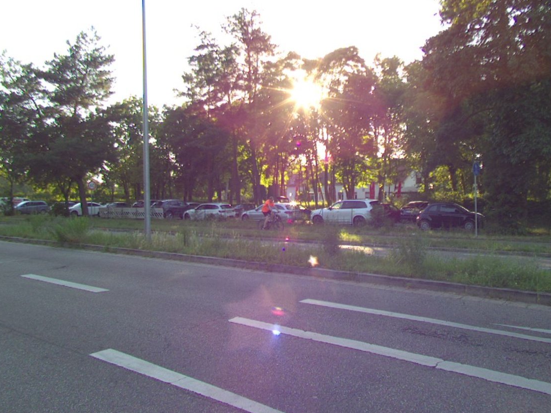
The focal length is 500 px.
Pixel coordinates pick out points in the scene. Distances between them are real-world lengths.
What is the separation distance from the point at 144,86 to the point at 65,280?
6.91 m

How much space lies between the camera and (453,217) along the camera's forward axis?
25.3 m

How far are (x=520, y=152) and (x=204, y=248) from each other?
1367 centimetres

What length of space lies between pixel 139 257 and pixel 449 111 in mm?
19228

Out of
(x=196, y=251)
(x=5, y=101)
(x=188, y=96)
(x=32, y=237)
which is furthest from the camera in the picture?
(x=188, y=96)

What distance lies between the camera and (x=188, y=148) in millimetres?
53293

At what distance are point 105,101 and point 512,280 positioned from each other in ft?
147

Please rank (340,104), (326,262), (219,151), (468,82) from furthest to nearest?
1. (219,151)
2. (340,104)
3. (468,82)
4. (326,262)

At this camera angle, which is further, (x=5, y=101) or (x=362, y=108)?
(x=362, y=108)

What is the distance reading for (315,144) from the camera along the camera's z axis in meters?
46.0

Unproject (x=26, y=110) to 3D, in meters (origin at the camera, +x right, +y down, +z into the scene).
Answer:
(-20.28, -7.60, 40.88)

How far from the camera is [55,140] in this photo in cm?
4266

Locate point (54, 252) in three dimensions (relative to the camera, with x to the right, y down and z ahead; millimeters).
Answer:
(-6296, 1281, 14388)

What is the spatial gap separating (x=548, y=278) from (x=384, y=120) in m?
44.3

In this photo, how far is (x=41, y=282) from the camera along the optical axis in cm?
916

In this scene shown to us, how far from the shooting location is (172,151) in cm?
5770

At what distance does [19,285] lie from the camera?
8.95 meters

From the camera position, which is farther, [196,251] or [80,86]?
[80,86]

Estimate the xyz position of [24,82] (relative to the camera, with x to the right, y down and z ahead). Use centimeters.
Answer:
(-1890, -912, 3778)

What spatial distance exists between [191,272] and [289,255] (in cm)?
201

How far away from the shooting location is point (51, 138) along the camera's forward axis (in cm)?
3915

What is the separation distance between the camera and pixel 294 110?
4470 cm

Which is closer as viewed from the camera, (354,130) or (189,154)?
(354,130)
